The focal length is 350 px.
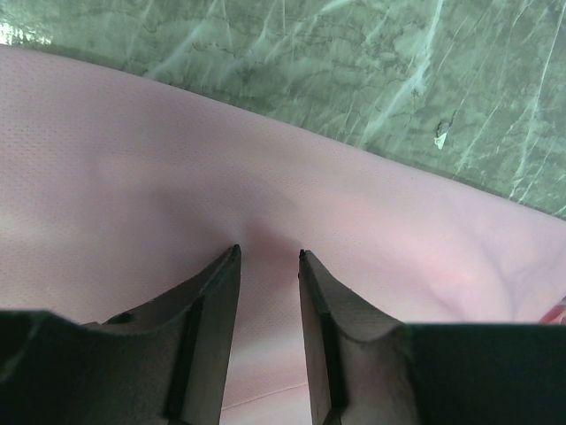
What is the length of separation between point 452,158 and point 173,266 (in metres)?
0.17

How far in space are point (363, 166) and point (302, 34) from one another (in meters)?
0.07

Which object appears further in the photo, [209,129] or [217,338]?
[209,129]

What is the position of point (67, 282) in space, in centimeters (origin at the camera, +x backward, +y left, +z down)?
(-12.3, 7.7, 2.4)

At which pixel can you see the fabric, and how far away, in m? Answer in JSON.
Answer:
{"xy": [133, 177], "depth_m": 0.123}

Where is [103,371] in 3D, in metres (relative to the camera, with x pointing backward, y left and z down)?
(-0.045, 0.024, 0.021)

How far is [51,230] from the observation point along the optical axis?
0.379 ft

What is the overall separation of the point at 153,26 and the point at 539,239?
1.044 ft

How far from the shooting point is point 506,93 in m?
0.21

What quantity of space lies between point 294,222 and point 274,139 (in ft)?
0.13

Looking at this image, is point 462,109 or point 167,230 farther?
point 462,109

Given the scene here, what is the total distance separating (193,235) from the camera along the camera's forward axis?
14.0 cm

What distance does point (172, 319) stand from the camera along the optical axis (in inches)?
2.82

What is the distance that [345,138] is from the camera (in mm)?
162

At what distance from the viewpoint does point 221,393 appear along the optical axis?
114 mm

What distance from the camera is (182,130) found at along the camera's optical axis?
0.410 feet

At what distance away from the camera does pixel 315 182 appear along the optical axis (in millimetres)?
158

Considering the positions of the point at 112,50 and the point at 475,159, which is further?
the point at 475,159
